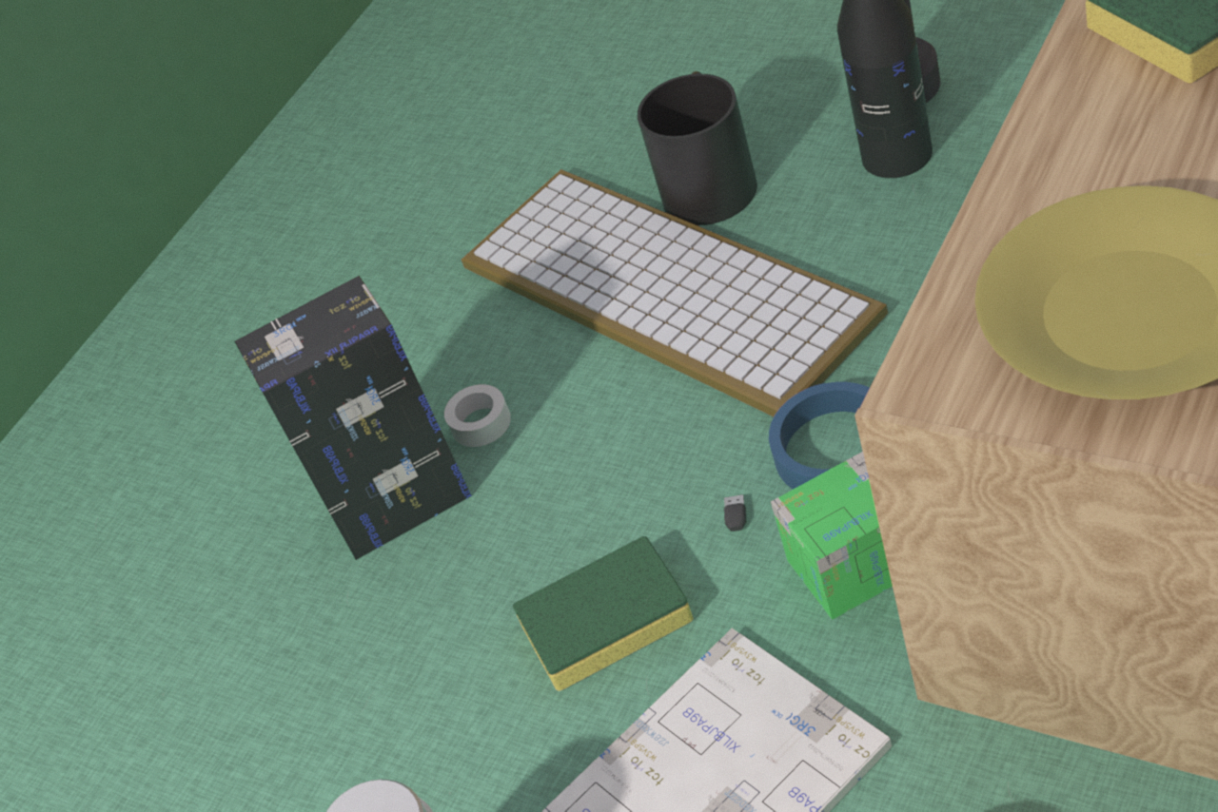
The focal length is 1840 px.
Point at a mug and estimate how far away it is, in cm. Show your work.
Pixel: (702, 160)
Opposite edges: (678, 77), (719, 221)
Span in the image = √((719 − 678)² + (221 − 77)²) = 150 px
Physical span ≈ 12.6 cm
Distance from the camera = focal length × physical span ÷ span in the image = 1840 × 12.6 ÷ 150 = 154.6 cm
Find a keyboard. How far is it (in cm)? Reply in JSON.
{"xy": [676, 291], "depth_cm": 148.4}
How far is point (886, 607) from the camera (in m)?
1.248
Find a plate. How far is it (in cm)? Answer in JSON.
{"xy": [1108, 293], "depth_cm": 100.7}
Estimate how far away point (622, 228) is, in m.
1.553
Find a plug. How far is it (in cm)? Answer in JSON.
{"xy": [735, 512], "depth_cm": 132.4}
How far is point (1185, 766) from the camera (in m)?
1.109
